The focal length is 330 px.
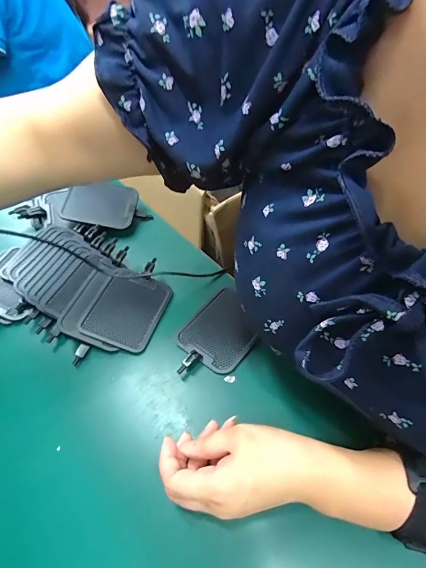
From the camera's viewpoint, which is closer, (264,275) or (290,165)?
(290,165)

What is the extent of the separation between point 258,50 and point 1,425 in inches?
17.80

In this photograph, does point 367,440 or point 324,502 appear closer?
point 324,502

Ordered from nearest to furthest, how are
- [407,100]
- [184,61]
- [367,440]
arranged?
[407,100] < [184,61] < [367,440]

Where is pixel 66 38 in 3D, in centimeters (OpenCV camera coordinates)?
(-29.4, -48.8, 73.8)

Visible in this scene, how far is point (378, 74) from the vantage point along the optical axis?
162 mm

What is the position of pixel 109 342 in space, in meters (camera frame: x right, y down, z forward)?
(-0.114, 0.068, 0.367)

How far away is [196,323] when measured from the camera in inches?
14.98

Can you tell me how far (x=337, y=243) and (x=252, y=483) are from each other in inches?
6.61

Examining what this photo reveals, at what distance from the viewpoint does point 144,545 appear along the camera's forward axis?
33.0 cm

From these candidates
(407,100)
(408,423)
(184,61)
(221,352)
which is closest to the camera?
(407,100)

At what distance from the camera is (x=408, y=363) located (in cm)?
17.9

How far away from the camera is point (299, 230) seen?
0.20 metres

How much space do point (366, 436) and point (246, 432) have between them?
0.10 meters

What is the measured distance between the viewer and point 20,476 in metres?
0.37

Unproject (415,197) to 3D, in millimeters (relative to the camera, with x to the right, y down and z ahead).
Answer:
(99, -41, 167)

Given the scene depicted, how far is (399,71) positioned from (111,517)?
0.46 m

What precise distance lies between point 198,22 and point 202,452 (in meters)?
0.28

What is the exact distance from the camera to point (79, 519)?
354 millimetres

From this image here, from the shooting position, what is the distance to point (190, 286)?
0.42 meters

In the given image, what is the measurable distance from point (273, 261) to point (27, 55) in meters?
0.77

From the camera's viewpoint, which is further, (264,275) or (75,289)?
(75,289)

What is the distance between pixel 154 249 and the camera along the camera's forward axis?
48.3 cm
